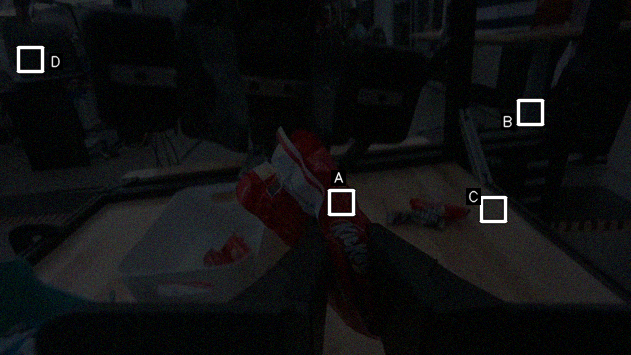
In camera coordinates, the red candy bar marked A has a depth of 10 cm.
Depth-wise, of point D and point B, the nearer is point B.
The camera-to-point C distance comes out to 48 cm.
